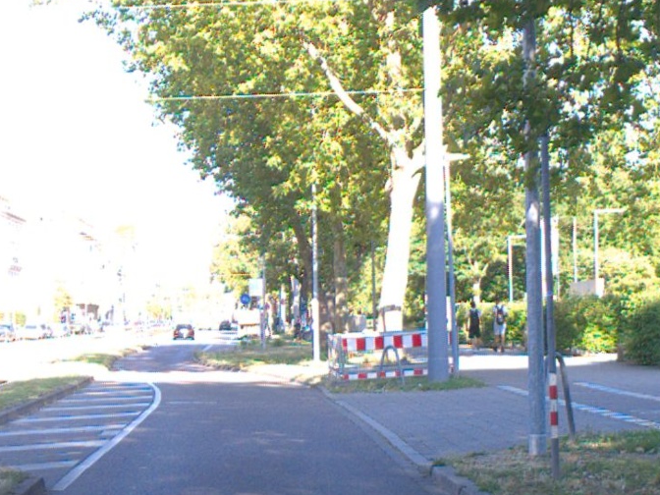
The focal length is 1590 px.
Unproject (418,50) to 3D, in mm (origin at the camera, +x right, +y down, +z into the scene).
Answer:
(2160, -4572, 38873)

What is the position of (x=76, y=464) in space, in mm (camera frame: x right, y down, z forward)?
(-2453, 1989, 15209)

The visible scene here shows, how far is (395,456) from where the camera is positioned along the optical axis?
16296mm

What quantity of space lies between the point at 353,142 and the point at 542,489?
108 feet

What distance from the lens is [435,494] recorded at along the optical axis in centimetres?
1254

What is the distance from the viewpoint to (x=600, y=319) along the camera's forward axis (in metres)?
48.7

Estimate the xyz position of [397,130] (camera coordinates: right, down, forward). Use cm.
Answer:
(170, -284, 4045)

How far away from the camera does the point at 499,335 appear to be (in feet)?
183

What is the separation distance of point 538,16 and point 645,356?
81.3 ft

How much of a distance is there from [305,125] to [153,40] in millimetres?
6308

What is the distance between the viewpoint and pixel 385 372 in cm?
3427

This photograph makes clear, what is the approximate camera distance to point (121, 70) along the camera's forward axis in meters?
38.6

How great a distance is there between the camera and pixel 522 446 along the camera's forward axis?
16.4 meters

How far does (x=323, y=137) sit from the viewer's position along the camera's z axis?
142ft

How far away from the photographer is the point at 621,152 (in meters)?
42.8
